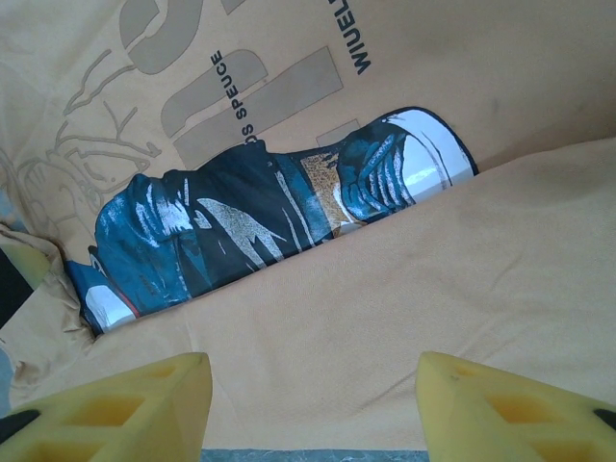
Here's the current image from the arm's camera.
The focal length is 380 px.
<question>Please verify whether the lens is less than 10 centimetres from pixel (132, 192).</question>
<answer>nope</answer>
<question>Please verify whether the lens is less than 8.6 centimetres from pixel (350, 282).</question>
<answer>nope</answer>
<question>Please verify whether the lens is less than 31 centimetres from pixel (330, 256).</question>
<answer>yep</answer>
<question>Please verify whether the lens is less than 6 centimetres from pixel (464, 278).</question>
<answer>nope</answer>
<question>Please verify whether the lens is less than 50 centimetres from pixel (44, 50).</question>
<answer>yep</answer>
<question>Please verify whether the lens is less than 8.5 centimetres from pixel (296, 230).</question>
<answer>nope</answer>
